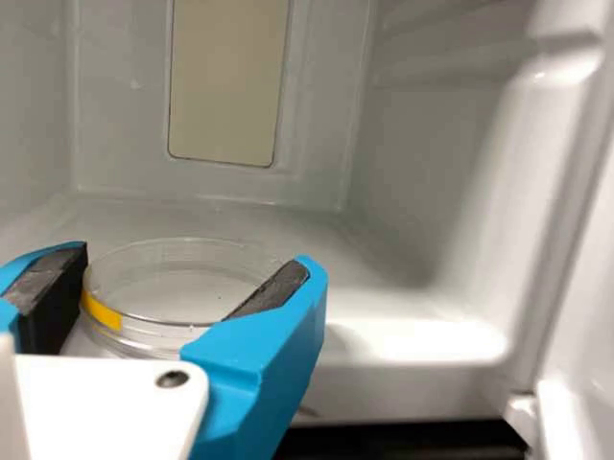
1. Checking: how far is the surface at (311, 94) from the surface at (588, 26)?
0.248 m
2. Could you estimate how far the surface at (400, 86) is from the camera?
It's 0.308 m away.
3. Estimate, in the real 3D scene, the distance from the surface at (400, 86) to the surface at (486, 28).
~0.094 m
